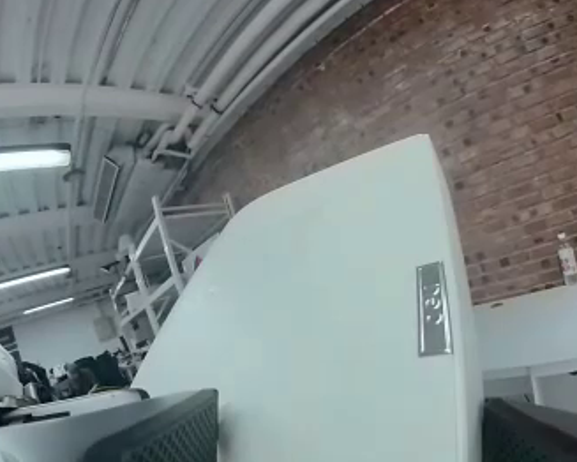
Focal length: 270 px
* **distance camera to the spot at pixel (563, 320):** 54.5 cm
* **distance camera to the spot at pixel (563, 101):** 71.9 cm
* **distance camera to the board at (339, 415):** 6.6 cm
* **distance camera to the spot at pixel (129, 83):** 187.5 cm
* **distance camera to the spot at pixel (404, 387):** 6.0 cm
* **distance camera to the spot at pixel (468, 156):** 104.7 cm
